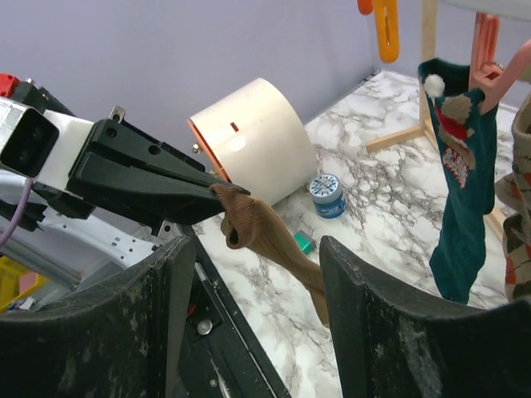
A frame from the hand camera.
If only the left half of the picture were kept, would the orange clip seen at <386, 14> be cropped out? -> Yes.
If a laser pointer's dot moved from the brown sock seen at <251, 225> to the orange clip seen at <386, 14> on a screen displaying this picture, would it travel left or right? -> Right.
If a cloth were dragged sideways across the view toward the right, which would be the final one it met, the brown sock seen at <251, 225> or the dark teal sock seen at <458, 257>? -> The dark teal sock.
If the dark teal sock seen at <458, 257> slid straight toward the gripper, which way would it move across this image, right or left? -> Left.
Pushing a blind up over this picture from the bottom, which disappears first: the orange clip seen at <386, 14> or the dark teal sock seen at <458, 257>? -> The dark teal sock.
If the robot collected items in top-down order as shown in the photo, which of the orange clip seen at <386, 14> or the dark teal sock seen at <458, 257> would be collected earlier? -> The orange clip.
